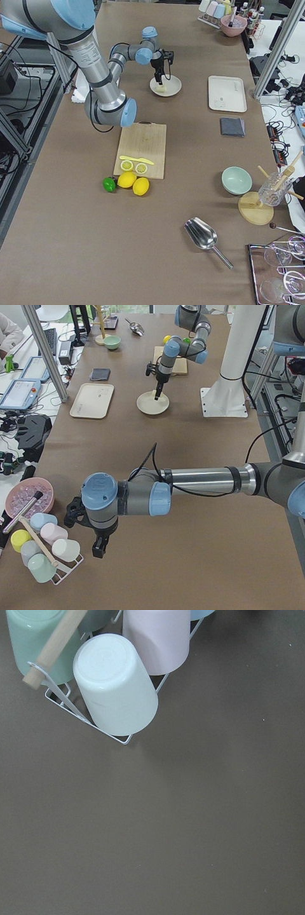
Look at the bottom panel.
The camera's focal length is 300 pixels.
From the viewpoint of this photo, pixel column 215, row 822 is 39.6 centimetres away.
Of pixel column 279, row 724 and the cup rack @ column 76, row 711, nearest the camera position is the cup rack @ column 76, row 711.
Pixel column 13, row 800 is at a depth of 40.1 centimetres.
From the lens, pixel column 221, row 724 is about 40.7 centimetres away.
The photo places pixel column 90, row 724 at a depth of 40.4 centimetres.
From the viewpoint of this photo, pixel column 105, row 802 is 39.9 centimetres away.
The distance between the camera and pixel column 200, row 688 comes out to 41.2 centimetres.
